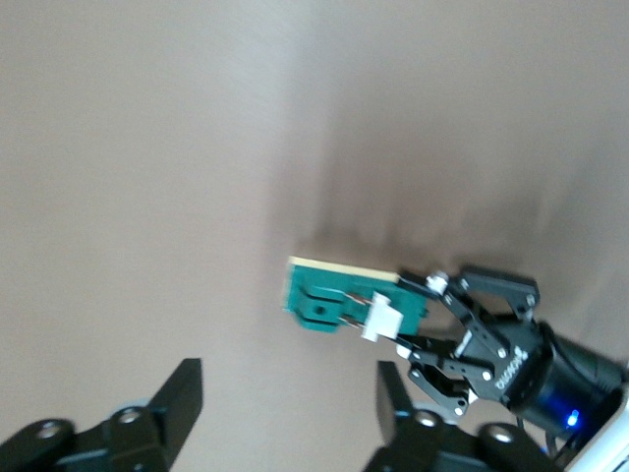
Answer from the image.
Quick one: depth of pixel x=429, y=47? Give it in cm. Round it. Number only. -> 28
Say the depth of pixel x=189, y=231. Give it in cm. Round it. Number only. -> 33
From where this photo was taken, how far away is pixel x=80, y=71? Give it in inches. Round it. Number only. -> 11
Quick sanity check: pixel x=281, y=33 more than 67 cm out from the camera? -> No
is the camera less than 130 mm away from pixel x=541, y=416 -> No
